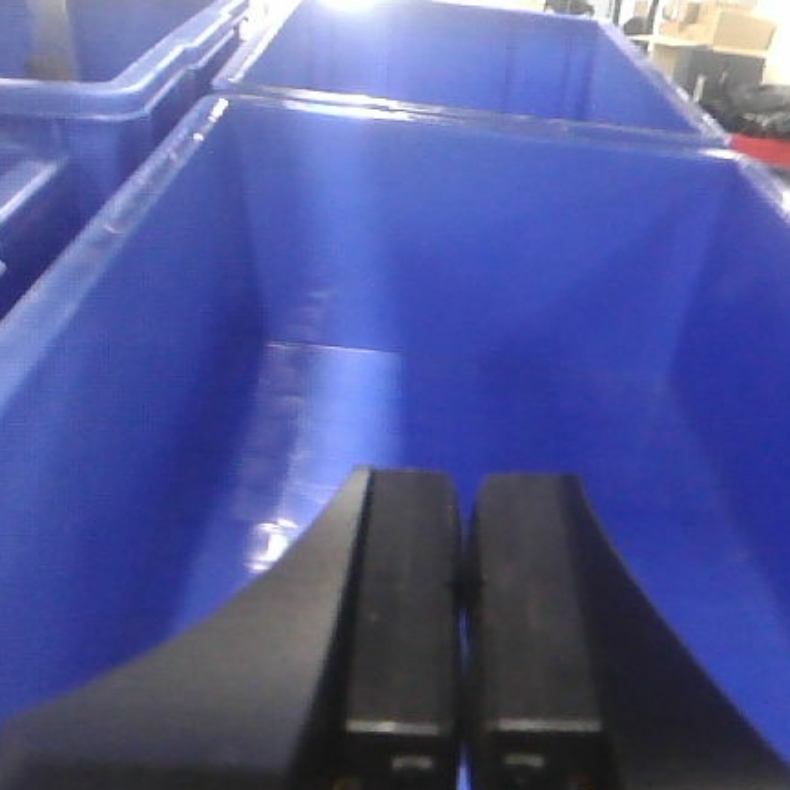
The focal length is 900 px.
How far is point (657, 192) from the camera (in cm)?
57.3
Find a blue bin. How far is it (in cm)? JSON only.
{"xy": [407, 53], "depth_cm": 92.7}
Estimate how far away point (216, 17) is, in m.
0.622
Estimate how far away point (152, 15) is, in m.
0.723
